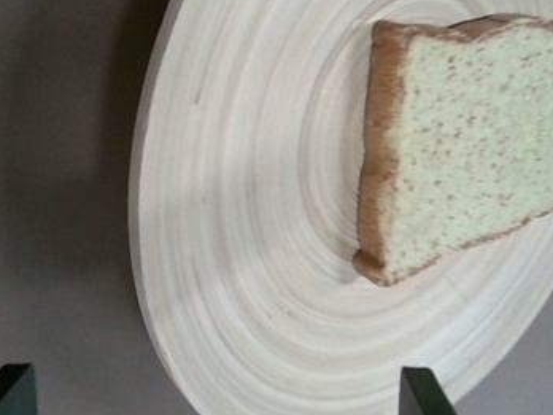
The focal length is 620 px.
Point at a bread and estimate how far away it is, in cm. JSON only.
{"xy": [482, 107], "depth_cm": 28.1}
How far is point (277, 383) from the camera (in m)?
0.258
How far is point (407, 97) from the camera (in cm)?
25.5
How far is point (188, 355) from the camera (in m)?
0.213
